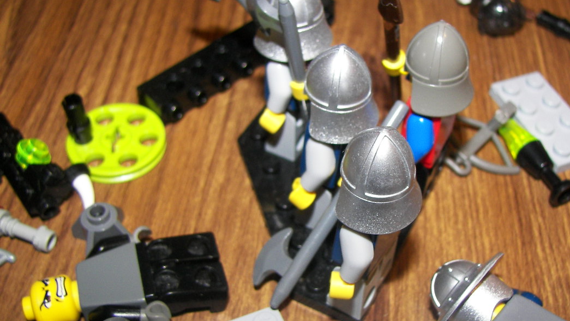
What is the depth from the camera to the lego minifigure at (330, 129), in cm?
15.5
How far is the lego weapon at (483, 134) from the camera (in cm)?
18.8
